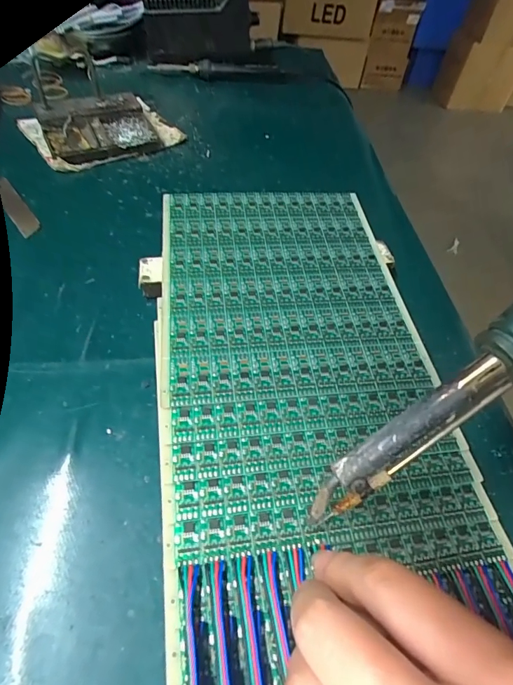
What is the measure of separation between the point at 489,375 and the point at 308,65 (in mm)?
586

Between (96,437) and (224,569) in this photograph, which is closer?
(224,569)

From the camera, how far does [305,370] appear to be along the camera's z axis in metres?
0.24

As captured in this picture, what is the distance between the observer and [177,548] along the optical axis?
185mm

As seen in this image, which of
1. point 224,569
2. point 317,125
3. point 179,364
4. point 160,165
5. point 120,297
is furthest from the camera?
point 317,125

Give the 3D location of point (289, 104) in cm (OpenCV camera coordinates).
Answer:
(4.2, -30.8, 51.7)

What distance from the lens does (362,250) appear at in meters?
0.31

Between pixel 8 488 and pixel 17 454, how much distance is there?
1.9cm

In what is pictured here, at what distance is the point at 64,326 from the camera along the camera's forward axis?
27.9cm

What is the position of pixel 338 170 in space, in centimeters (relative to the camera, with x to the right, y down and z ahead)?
(10.6, -22.2, 51.4)

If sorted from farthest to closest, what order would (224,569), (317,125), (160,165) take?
(317,125) → (160,165) → (224,569)

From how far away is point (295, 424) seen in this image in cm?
22.0

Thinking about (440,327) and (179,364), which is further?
(440,327)

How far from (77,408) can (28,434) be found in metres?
0.03

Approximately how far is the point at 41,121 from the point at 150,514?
16.82 inches

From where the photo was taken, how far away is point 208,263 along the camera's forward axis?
289 mm

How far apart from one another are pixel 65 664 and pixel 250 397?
0.14m

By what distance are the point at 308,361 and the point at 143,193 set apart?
25.8 cm

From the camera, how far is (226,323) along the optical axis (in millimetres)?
258

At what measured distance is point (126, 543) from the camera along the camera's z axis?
0.20 m

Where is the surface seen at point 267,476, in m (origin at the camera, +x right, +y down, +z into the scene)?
(0.006, 0.069, 0.206)

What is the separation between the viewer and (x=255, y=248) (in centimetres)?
30.1
